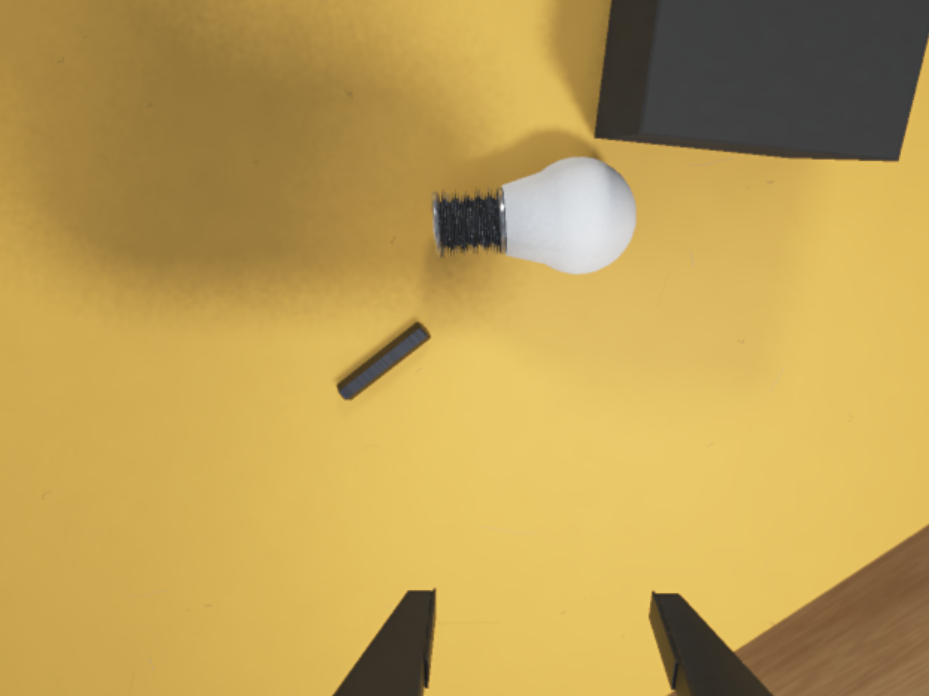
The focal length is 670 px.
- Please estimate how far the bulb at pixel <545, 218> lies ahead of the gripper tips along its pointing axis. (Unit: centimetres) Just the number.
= 11.0
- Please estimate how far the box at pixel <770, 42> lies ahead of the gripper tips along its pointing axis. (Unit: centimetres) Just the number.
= 7.9
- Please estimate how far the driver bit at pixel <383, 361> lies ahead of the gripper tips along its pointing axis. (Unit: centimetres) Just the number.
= 13.5
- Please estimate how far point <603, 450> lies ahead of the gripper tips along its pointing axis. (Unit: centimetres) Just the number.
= 14.4
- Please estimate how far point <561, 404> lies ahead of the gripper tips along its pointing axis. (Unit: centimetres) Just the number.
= 14.5
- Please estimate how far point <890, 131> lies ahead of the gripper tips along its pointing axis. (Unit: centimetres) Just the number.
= 7.9
